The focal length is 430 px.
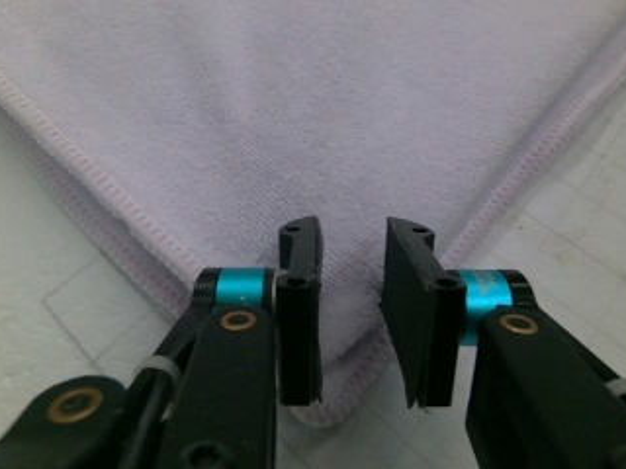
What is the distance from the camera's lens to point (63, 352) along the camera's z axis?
10.9 centimetres

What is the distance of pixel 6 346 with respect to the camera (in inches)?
4.28

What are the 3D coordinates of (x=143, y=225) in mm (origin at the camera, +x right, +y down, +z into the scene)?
(-47, -2, 119)

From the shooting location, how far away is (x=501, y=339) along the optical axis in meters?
0.066

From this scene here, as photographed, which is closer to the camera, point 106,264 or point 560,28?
point 106,264

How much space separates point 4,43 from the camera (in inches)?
5.52

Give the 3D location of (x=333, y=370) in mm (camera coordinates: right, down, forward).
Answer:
(4, 30, 92)

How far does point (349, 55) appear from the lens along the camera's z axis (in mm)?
161

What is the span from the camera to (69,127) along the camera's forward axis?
134mm

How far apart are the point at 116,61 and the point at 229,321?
0.119m

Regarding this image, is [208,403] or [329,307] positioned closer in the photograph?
[208,403]

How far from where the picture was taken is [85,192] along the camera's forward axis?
0.429ft

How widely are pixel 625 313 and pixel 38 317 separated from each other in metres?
0.162

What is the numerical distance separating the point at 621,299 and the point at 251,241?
10.7 centimetres

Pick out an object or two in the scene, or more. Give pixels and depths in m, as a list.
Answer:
- towel [288,118]: 0.146 m

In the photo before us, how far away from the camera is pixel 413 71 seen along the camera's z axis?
161mm

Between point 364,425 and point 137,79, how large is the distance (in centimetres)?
13.1

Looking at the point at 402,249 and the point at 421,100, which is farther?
the point at 421,100
